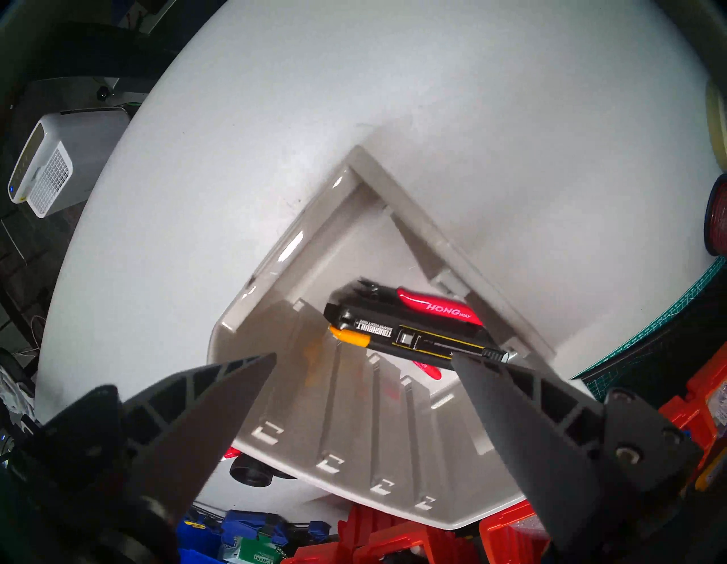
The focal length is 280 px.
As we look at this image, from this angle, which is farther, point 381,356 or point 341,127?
point 381,356

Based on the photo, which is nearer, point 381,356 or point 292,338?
point 292,338

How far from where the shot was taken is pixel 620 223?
199 mm

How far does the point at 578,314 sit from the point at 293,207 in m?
0.28

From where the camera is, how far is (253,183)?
0.640ft

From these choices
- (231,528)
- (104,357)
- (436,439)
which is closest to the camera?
(436,439)

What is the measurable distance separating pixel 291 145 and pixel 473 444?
0.28 metres

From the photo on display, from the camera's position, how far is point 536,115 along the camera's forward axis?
0.552ft

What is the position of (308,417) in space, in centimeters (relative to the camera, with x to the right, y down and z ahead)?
(-3.5, 8.6, 17.2)

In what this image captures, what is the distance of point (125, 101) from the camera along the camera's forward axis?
32.18 inches

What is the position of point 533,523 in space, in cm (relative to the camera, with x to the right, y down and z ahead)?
(17.1, 24.1, 22.0)

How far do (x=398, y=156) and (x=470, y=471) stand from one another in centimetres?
25.6

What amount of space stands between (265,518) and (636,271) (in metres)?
0.67

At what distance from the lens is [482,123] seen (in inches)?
6.82

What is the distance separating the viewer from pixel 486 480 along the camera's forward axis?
0.20 meters

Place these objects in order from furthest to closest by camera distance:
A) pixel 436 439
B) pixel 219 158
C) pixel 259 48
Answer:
pixel 436 439, pixel 219 158, pixel 259 48

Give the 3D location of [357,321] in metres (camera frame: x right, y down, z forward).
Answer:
(-0.004, 0.029, 0.211)

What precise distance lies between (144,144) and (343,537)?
0.55 m

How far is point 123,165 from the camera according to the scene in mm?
187

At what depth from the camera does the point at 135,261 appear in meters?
0.23

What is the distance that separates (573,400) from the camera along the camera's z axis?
65 mm

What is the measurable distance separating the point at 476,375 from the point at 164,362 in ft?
1.07

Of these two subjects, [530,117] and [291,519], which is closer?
[530,117]
